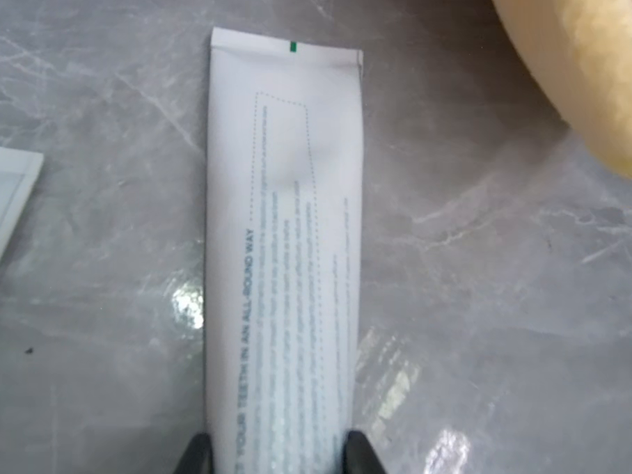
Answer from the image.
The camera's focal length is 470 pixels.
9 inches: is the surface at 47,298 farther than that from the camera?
no
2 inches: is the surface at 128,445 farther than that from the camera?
yes
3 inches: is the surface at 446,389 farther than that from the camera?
yes
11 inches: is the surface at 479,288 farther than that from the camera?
no
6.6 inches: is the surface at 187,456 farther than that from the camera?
no
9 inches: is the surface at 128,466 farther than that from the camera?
no
